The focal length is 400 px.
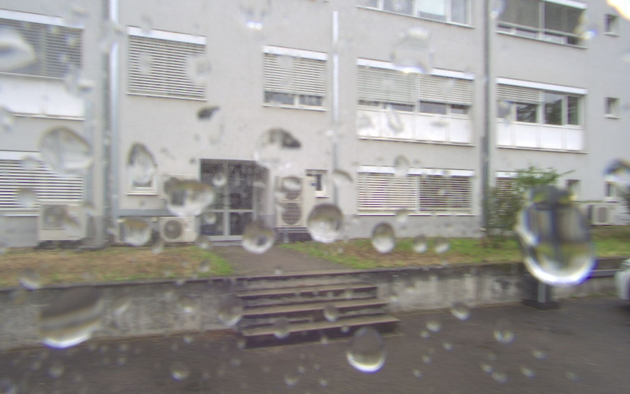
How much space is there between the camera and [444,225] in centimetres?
1308

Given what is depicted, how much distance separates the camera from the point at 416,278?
614 cm

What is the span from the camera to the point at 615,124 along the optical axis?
634 inches

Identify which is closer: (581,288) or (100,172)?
(581,288)

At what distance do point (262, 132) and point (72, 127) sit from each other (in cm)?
463

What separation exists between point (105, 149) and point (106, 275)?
527 centimetres

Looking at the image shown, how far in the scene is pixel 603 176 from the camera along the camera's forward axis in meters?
15.8

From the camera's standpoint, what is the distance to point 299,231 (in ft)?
35.1

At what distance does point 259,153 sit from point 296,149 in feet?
3.56

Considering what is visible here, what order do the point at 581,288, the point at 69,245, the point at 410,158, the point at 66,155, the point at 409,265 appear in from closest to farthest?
the point at 409,265 < the point at 581,288 < the point at 69,245 < the point at 66,155 < the point at 410,158

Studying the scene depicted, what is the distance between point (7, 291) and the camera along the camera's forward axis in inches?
166

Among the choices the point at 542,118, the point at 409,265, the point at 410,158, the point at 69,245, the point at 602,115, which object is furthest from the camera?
the point at 602,115

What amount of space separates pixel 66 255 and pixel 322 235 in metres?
6.43

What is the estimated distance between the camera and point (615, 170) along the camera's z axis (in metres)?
16.0

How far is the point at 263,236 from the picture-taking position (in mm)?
11830

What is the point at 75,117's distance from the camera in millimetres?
9458

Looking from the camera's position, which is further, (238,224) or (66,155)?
(238,224)

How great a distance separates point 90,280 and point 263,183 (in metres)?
7.21

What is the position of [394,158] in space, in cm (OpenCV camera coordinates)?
(241, -113, 1251)

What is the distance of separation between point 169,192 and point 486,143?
10.2 m

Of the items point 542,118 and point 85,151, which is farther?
point 542,118

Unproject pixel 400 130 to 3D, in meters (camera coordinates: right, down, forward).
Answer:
(2.64, -1.98, 12.81)

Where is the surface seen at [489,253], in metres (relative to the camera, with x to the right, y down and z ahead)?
(3.55, 1.12, 8.36)
